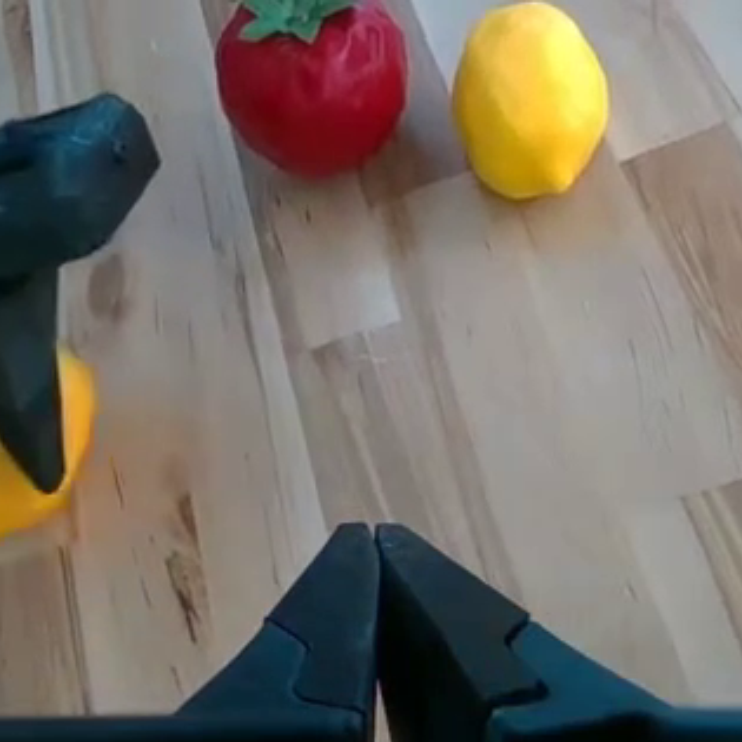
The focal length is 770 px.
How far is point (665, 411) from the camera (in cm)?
23.2
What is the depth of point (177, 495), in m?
0.268
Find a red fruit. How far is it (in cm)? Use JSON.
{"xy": [309, 50], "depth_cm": 24.0}
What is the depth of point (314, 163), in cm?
26.8
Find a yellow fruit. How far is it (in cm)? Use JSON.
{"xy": [528, 83], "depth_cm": 23.3}
